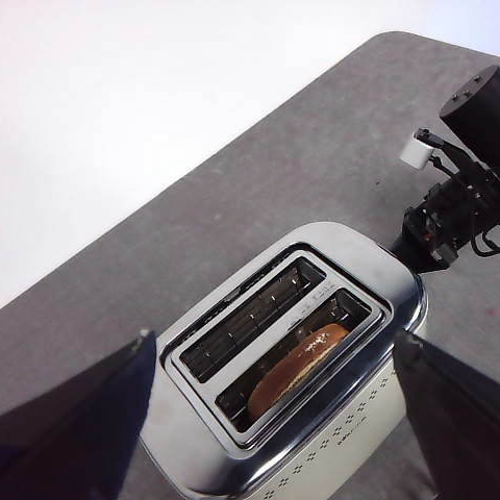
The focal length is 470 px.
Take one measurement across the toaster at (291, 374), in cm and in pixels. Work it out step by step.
Physical span: about 24.6 cm
Endpoints: (169, 481), (410, 271)
Span in the image = sqrt((410 - 169)^2 + (481 - 271)^2) = 320 px
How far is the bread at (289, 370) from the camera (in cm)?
37.1
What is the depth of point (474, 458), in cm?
9.1
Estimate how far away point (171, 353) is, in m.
0.40
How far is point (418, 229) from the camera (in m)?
0.50
